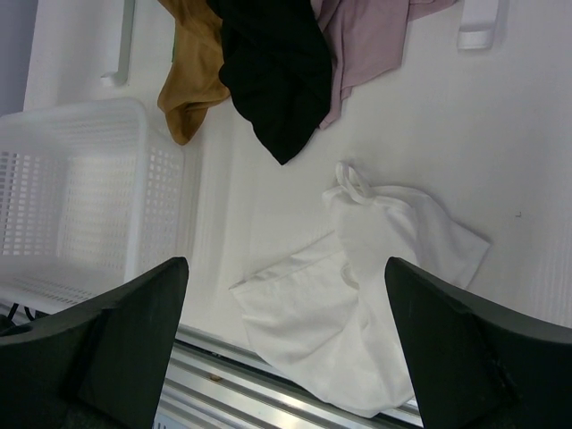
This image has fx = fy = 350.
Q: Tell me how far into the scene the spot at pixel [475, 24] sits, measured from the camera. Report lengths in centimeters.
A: 31 cm
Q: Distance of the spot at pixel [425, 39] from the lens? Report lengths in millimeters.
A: 353 mm
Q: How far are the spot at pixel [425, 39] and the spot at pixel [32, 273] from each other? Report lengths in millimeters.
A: 653 mm
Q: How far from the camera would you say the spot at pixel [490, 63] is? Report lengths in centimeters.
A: 32 cm
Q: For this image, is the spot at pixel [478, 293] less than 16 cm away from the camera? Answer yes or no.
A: no
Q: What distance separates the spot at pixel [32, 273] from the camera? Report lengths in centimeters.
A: 56 cm
